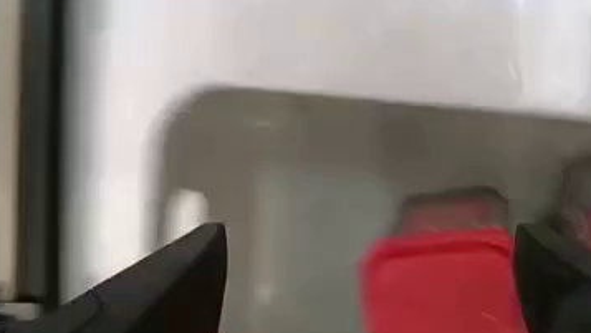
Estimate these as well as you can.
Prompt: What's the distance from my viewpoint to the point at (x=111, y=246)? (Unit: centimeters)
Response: 28.4 centimeters

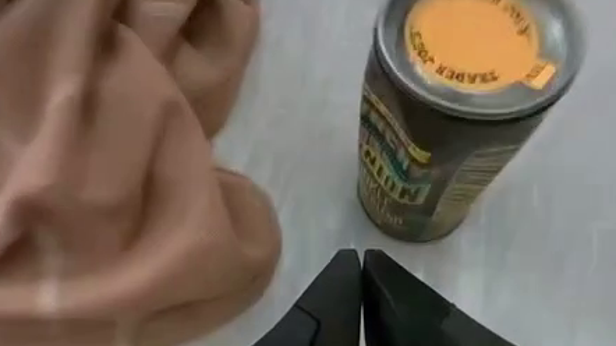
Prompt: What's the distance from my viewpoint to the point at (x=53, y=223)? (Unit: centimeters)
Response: 16.0 centimeters

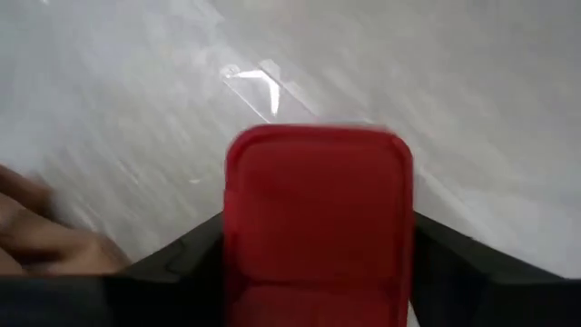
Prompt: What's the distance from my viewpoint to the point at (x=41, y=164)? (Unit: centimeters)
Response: 16.8 centimeters

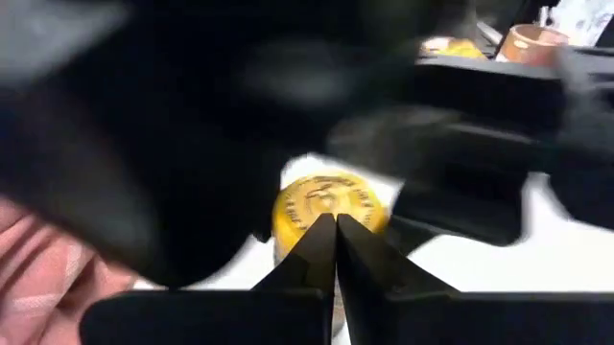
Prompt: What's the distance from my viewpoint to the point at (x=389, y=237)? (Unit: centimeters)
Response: 9.9 centimeters

